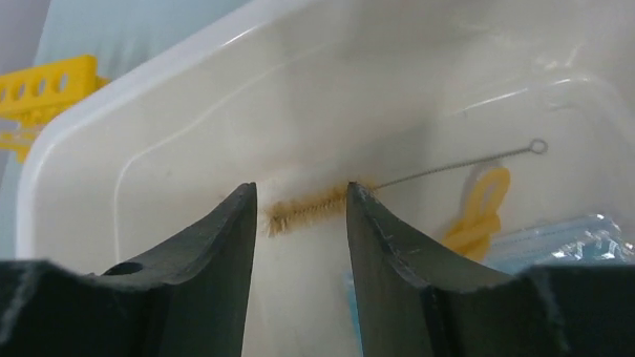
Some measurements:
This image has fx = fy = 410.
the white tub @ x=468, y=33 forward separation from fingertips along the approach axis - 3.5 inches.
the brush @ x=286, y=215 separation from fingertips - 7.4 inches.
TCP lateral offset to the white tub @ x=468, y=33 - Right: 3.3 inches.
